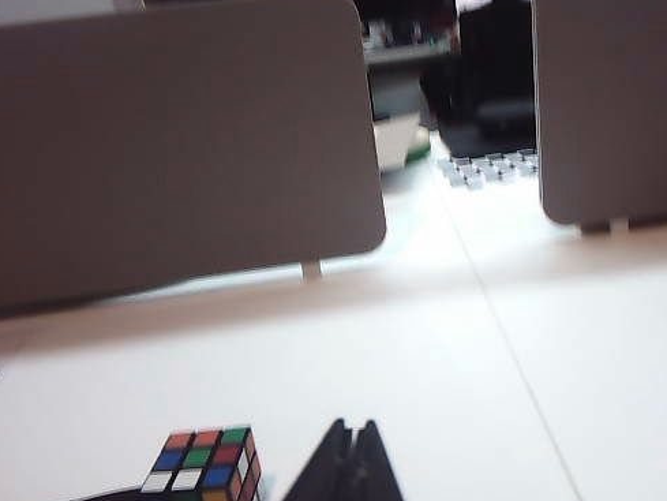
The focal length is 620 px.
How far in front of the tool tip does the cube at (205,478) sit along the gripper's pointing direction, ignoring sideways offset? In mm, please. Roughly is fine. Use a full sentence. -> The approach-axis offset between the TCP and the cube at (205,478) is 177 mm.
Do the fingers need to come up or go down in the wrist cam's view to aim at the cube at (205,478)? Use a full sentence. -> The gripper, to aim squarely at the cube at (205,478), must move in the image down.
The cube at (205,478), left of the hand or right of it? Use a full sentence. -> From the hand's current position, the cube at (205,478) is to the left.
